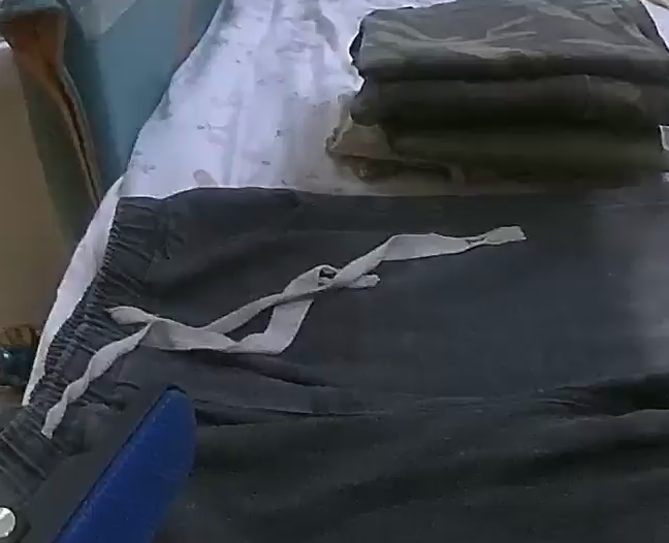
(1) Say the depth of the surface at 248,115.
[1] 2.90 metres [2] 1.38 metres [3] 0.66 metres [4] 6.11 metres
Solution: 3
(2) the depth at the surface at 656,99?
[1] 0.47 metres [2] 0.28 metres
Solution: 1
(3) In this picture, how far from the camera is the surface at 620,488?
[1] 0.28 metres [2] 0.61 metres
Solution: 1
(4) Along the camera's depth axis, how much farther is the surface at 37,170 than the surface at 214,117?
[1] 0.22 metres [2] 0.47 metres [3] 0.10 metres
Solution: 3
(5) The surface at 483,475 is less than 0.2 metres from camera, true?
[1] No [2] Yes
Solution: 1
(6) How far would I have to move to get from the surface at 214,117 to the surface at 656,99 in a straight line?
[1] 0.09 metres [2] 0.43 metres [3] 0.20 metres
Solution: 2
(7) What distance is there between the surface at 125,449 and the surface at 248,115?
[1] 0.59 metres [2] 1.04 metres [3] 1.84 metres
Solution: 1
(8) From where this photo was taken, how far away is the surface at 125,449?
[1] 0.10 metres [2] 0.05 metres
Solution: 1
